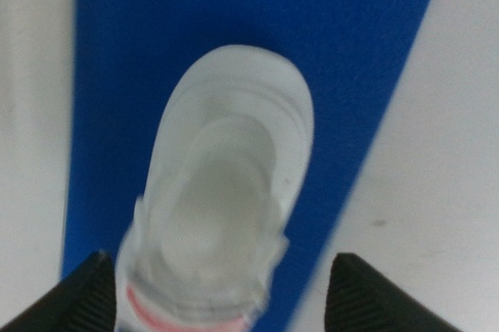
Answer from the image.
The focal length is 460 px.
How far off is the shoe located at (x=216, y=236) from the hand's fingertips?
It measures 5.1 centimetres.
